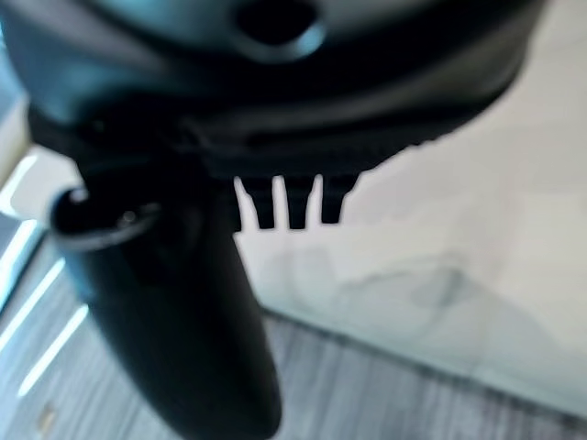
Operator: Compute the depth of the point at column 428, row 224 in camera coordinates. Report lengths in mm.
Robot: 199 mm.
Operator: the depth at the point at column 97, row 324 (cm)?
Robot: 7.0 cm.
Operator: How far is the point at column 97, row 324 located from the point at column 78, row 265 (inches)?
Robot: 0.7 in.
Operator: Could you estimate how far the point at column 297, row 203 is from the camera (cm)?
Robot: 12.5 cm.
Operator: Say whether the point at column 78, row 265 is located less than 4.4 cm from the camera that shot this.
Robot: No.
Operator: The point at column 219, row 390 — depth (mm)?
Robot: 84 mm.
